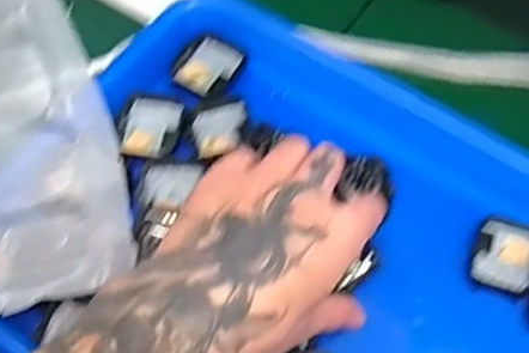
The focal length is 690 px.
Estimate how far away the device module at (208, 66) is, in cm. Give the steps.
Edges: (223, 41), (188, 92)
True size ≈ 3.9 cm
Size in the image = √((223 − 188)² + (92 − 41)²) = 62 px
Distance = focal length × true size ÷ size in the image = 690 × 3.9 ÷ 62 = 43.4 cm
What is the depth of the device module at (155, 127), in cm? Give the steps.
Edges: (117, 127), (182, 127)
True size ≈ 3.9 cm
Size in the image = 182 − 117 = 65 px
Distance = focal length × true size ÷ size in the image = 690 × 3.9 ÷ 65 = 41.4 cm
